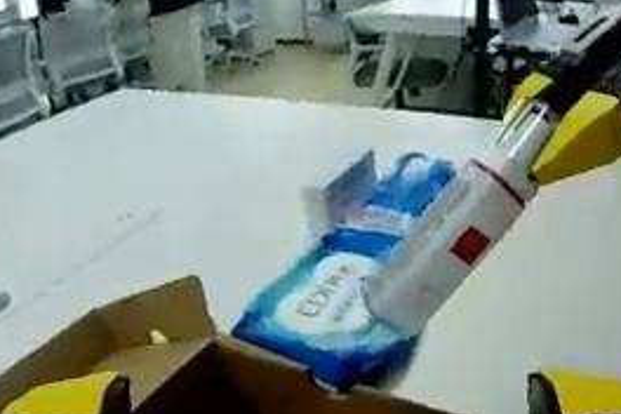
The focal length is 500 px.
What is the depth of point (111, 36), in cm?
318.9
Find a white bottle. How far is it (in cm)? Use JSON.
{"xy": [481, 205], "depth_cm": 20.1}
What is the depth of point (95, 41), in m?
3.086
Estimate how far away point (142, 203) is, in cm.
61.8
